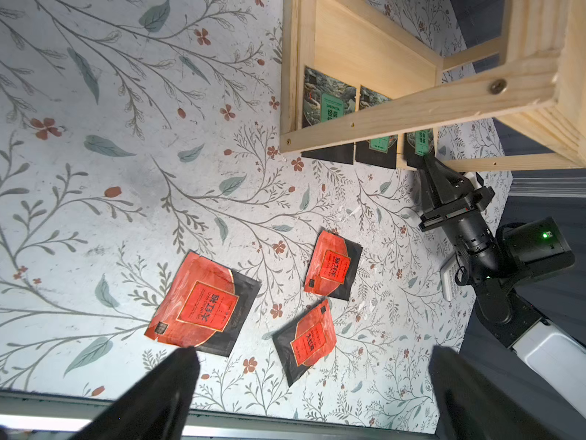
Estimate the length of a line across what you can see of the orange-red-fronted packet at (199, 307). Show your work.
Real size ≈ 8.4 cm
Endpoints: (167, 293), (241, 326)
Apparent size = √((241 - 167)² + (326 - 293)²) = 81 px
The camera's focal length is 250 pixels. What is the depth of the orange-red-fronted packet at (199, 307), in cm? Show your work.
Depth = focal length · real size / apparent size = 250 · 8.4 / 81 = 25.9 cm
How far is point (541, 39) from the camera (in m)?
0.10
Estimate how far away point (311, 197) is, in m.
0.31
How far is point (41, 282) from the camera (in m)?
0.18
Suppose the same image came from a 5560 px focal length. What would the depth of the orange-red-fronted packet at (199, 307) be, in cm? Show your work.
Depth = focal length · real size / apparent size = 5560 · 8.4 / 81 = 576.6 cm
